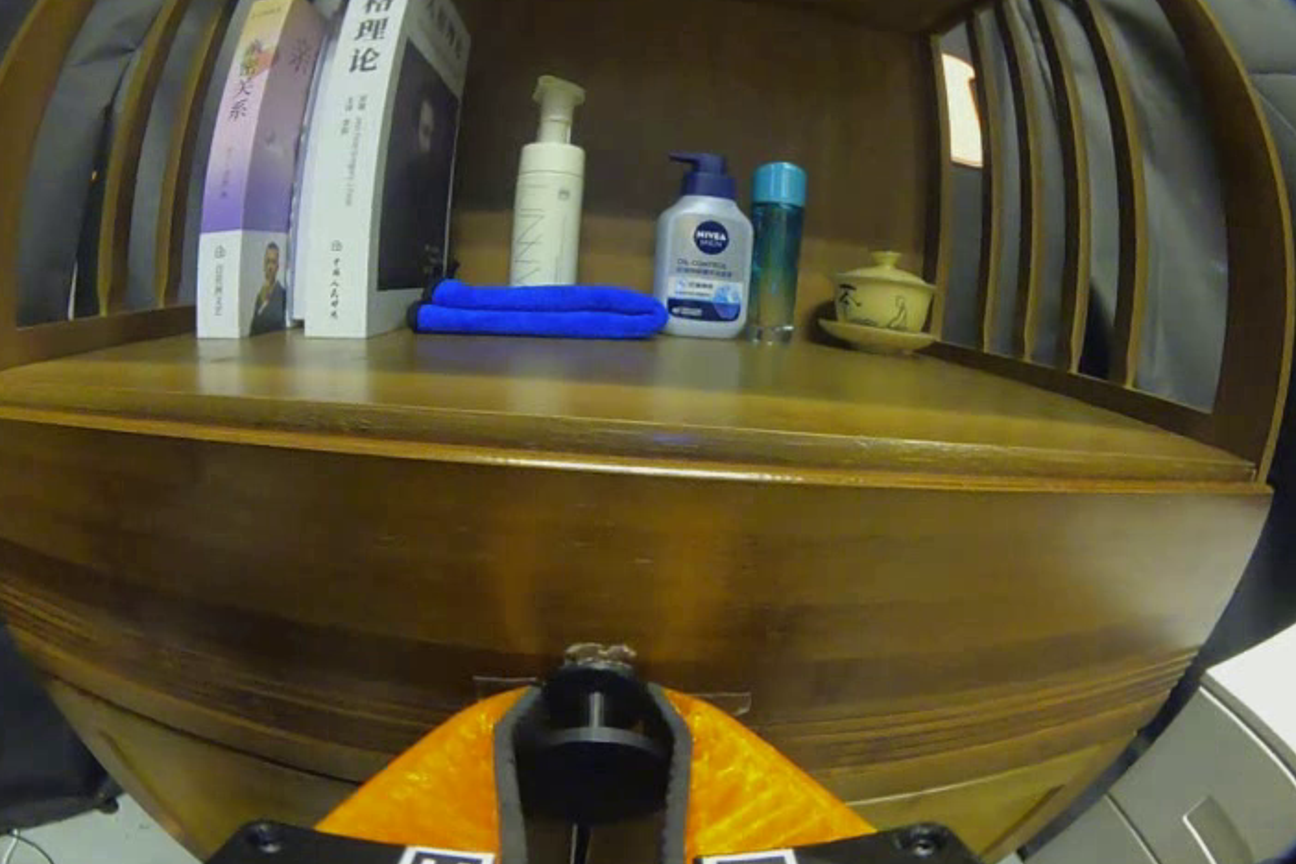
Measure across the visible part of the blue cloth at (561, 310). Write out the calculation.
Real size: about 13.3 cm
Edge pixels: (420, 304), (665, 316)
Size in the image = sqrt((665 - 420)^2 + (316 - 304)^2) = 245 px
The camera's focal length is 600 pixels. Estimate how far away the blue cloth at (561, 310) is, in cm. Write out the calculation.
Distance from the camera = focal length * real size / size in the image = 600 * 13.3 / 245 = 32.6 cm
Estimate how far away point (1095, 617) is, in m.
0.155
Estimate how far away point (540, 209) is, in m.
0.350
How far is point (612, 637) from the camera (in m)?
0.152
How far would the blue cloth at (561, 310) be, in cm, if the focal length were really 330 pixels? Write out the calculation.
Distance from the camera = focal length * real size / size in the image = 330 * 13.3 / 245 = 17.9 cm
